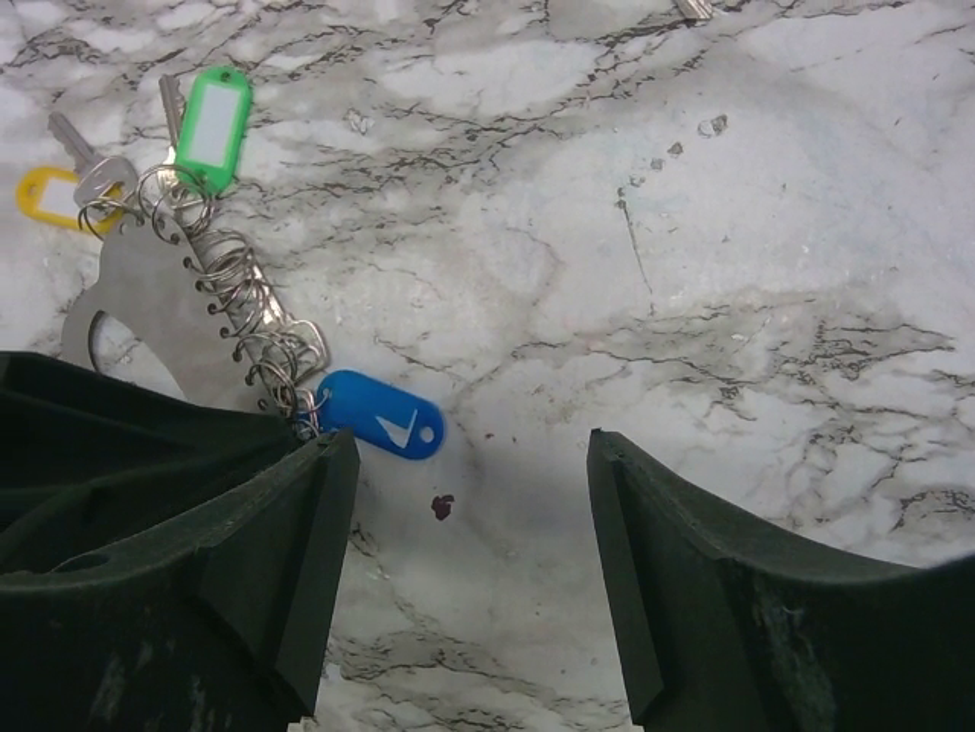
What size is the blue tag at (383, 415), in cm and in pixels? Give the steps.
Real size ~ 4.9 cm
Opposite edges: (318, 394), (443, 436)
Size in pixels = sqrt((443 - 318)**2 + (436 - 394)**2) = 132 px
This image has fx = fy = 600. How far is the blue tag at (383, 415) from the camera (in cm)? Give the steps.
Distance = focal length * real size / size in pixels = 600 * 4.9 / 132 = 22.3 cm
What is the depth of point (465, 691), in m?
0.21
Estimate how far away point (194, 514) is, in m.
0.09
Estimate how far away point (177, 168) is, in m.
0.23
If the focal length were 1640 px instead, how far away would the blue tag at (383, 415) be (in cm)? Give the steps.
Distance = focal length * real size / size in pixels = 1640 * 4.9 / 132 = 60.9 cm
